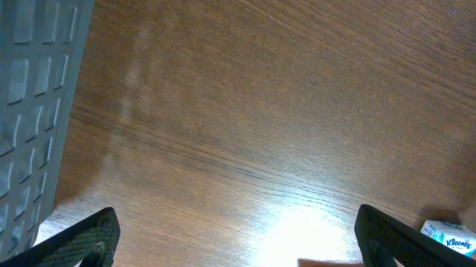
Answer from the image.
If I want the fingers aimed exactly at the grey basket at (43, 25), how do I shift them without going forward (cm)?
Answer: 11.8 to the left, 6.8 up
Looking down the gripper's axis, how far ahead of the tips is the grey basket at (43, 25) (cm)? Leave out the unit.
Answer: 8.8
